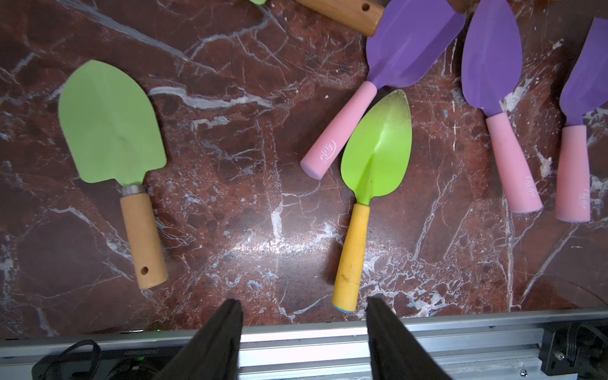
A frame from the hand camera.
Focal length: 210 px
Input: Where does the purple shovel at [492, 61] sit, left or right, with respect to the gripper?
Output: right
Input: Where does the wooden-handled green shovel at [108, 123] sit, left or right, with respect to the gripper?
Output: left
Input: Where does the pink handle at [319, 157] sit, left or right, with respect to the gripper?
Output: right
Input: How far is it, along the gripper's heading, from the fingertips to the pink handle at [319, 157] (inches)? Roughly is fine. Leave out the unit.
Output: 5
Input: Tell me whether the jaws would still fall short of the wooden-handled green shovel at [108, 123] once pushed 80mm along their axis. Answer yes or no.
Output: yes
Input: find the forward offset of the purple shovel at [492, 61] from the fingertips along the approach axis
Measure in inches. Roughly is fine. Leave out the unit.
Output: 8
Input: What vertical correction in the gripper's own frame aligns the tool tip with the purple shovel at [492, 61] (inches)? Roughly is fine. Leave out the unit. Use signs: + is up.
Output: 4
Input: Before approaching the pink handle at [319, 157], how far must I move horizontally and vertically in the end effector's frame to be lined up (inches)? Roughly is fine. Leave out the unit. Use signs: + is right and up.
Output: 1, 1
